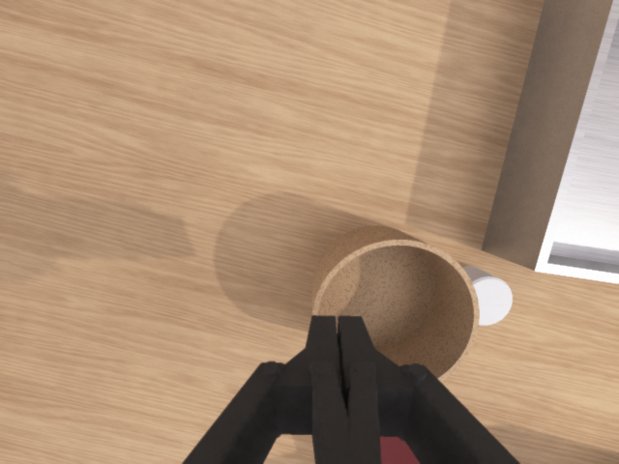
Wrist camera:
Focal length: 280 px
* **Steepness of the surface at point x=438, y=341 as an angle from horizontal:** 90°
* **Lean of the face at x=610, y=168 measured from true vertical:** 90°
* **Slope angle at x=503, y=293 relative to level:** 1°
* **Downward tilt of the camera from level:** 81°
